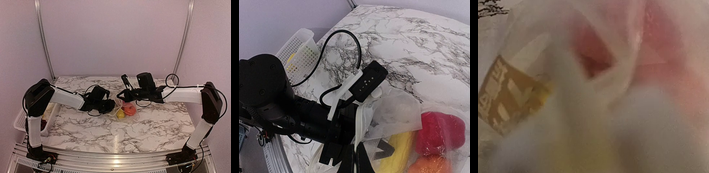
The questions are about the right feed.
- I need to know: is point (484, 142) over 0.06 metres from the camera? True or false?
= true
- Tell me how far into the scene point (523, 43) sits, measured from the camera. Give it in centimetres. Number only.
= 12.3
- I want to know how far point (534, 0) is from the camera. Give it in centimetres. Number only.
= 13.1
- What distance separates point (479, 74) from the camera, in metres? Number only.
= 0.107
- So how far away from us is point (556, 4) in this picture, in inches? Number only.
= 5.5
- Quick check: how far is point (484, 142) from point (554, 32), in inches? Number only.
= 3.1
